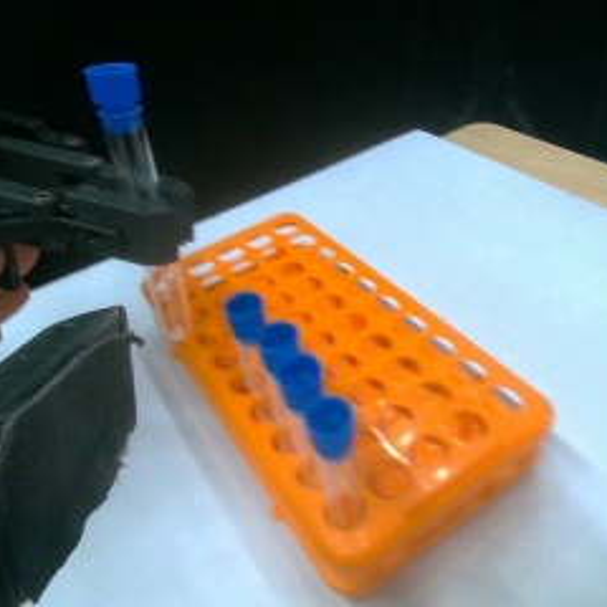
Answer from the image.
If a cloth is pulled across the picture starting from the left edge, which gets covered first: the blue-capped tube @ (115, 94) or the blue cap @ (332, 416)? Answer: The blue-capped tube.
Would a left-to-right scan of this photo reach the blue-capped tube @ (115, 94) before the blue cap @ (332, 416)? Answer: Yes.
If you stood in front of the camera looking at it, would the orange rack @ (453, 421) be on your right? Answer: No.
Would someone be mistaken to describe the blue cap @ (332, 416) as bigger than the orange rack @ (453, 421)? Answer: Yes.
